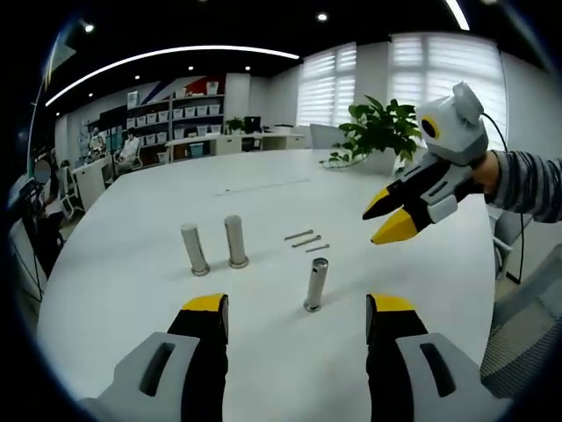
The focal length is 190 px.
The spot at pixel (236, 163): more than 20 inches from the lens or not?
yes
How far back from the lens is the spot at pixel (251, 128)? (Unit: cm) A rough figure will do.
about 334 centimetres
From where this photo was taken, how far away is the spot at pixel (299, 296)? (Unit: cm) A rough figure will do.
about 19 centimetres
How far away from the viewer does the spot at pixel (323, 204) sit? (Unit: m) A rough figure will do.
about 0.41 metres
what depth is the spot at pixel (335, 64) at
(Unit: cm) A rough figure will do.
about 266 centimetres
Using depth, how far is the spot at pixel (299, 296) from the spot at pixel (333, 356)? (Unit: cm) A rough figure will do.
about 8 centimetres
